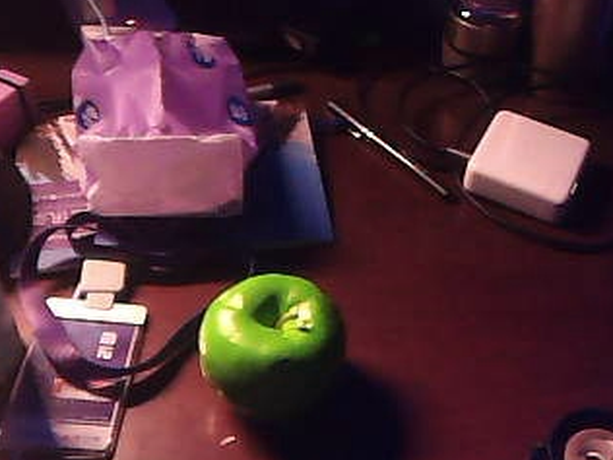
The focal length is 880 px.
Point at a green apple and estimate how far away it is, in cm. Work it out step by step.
Pixel: (272, 330)
Opposite edges: (223, 293), (324, 395)
Size in pixels = √((324 - 223)² + (395 - 293)²) = 144 px
Actual size ≈ 8.0 cm
Depth = focal length × actual size / size in pixels = 880 × 8.0 / 144 = 48.9 cm
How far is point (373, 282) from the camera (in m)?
0.60
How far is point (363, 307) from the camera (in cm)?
58.1
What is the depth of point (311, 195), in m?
0.64
